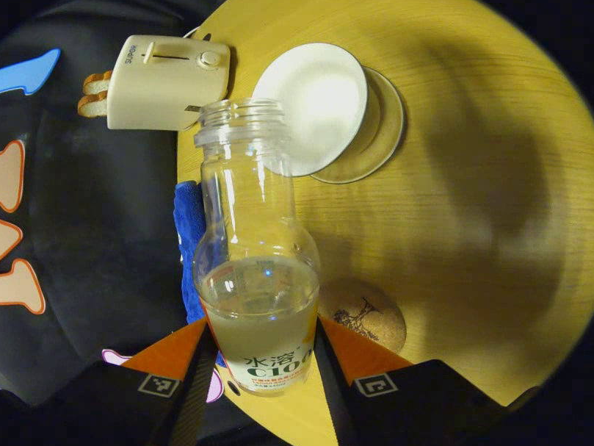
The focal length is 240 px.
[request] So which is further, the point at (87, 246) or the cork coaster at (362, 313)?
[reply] The point at (87, 246).
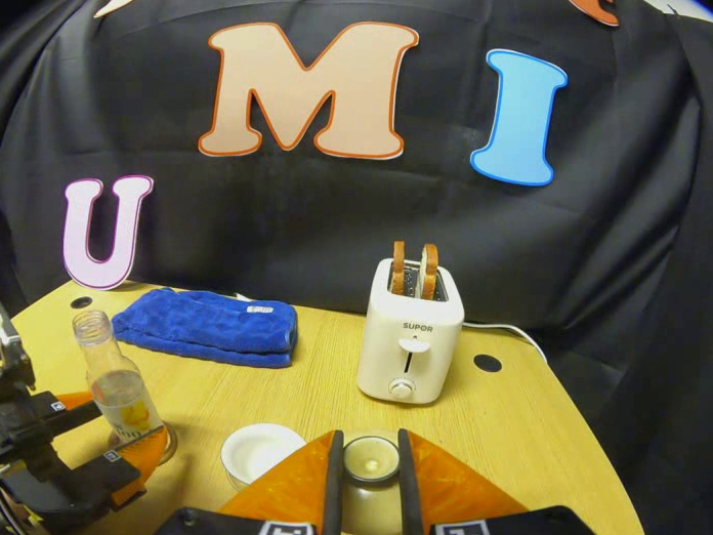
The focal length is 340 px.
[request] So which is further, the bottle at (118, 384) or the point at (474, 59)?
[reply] The point at (474, 59).
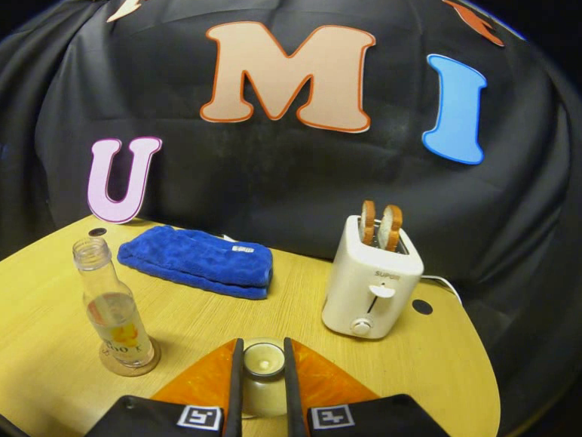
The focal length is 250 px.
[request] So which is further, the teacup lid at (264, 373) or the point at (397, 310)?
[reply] The point at (397, 310).
